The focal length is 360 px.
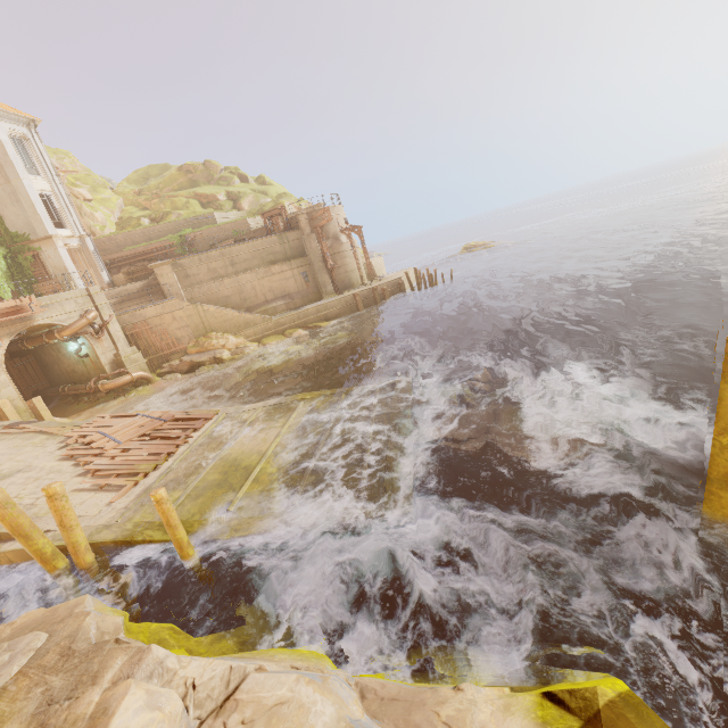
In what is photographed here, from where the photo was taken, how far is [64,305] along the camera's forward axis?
65.7 ft

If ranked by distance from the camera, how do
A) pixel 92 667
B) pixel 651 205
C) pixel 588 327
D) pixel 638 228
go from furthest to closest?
1. pixel 651 205
2. pixel 638 228
3. pixel 588 327
4. pixel 92 667

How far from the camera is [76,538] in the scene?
25.0 feet

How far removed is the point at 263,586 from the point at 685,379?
1189 cm

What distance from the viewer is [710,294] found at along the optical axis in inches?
601

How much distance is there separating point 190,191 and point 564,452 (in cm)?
4556

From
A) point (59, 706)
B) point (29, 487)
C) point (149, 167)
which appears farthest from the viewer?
point (149, 167)

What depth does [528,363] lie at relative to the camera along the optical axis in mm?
13719

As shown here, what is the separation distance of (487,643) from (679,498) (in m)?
4.45

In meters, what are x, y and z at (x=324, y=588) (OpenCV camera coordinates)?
(-0.74, 4.22, 6.84)

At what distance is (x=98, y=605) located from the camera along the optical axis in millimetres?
5344

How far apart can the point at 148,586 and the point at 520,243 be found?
5389 cm

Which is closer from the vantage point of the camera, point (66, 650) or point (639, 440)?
point (66, 650)

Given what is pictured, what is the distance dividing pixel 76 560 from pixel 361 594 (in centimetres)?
615

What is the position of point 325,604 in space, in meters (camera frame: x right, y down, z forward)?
(-0.68, 4.31, 6.52)

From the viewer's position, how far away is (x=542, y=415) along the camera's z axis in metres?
9.37

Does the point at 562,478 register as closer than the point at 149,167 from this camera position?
Yes

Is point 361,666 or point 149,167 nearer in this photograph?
point 361,666

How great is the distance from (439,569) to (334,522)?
2.12 metres

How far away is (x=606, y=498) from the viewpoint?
702 cm

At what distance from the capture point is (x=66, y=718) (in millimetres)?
3352

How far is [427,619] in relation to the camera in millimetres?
5789

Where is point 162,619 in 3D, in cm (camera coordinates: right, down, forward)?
(-399, 505, 720)
